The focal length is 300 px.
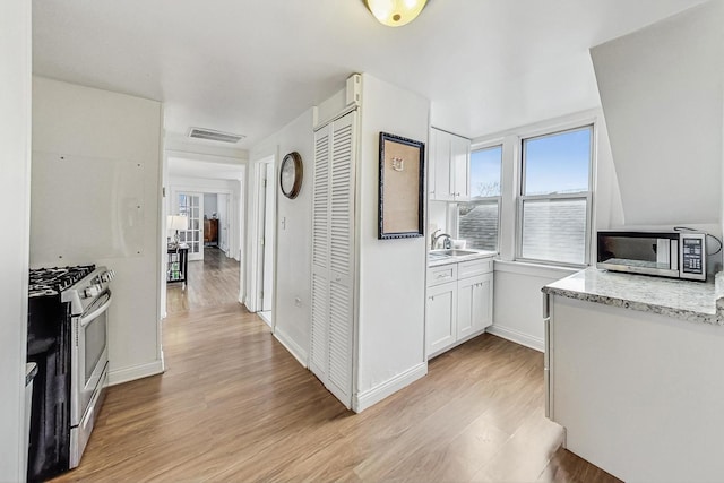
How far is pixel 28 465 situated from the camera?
1.47 m

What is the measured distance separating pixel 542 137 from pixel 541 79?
3.91 ft

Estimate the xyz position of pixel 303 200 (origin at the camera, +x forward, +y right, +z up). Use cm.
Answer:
(277, -53, 37)

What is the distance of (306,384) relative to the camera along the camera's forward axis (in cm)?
240

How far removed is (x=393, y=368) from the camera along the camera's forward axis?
2.27 meters

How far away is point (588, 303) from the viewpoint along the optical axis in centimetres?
159

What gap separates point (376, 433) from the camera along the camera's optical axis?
6.02ft

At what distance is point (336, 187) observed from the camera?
2240mm

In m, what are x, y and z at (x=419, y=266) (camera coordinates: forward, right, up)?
(2.42, 0.46, -0.20)

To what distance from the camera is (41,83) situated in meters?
2.07

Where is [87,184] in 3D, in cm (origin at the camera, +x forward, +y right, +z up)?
(222, -201, 41)

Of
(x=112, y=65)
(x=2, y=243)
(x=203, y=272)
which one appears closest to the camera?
(x=2, y=243)

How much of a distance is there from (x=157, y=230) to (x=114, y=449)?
1517 mm

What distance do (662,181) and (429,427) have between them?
2.19 meters

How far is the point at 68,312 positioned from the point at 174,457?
95 cm

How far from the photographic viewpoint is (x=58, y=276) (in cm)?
180

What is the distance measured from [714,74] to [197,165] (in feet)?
20.2

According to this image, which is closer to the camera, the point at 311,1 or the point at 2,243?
the point at 2,243

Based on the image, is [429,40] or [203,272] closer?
[429,40]

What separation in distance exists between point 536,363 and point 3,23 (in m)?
3.43

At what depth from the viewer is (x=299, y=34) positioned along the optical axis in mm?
1593

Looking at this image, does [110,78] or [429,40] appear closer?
[429,40]

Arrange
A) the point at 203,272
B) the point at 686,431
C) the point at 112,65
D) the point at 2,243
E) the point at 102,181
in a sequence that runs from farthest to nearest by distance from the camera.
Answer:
the point at 203,272, the point at 102,181, the point at 112,65, the point at 686,431, the point at 2,243
